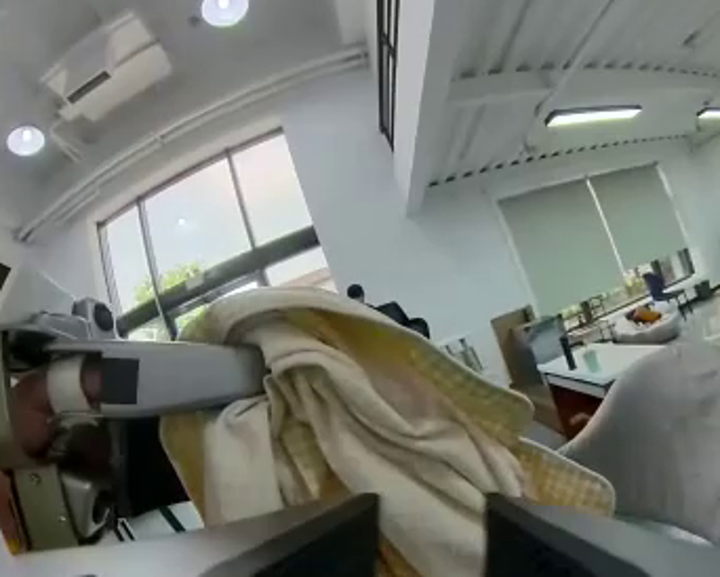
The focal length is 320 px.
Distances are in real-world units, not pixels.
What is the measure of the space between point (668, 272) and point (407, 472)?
601.7 cm

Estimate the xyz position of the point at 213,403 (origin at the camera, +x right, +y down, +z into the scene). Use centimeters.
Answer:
(-6.4, 4.7, 12.8)

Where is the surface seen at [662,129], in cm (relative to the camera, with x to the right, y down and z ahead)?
(444.1, -272.2, 338.9)

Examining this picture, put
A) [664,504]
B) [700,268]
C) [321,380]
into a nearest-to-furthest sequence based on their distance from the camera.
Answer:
[321,380]
[664,504]
[700,268]

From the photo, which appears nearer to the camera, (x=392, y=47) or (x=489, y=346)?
(x=392, y=47)

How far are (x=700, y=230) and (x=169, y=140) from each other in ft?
27.29

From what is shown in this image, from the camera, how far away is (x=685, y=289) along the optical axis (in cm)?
324.4

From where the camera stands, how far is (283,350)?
0.13 metres

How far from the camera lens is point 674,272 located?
11.968ft

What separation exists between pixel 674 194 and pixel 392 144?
15.093 ft

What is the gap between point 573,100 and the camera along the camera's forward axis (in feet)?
8.27

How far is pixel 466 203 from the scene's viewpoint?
398.3 centimetres

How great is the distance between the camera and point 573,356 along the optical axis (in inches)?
54.73

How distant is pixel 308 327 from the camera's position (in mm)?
139

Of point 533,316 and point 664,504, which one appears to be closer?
point 664,504

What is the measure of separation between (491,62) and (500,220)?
2231 mm

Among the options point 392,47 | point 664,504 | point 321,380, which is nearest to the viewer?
point 321,380

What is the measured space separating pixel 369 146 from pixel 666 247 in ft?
16.03

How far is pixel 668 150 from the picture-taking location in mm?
3755

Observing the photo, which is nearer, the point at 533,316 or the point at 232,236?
the point at 533,316

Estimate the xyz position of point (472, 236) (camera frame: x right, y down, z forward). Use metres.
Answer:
(1.419, -0.692, 3.913)

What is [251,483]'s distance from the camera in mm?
116

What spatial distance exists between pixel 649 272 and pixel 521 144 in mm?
2698
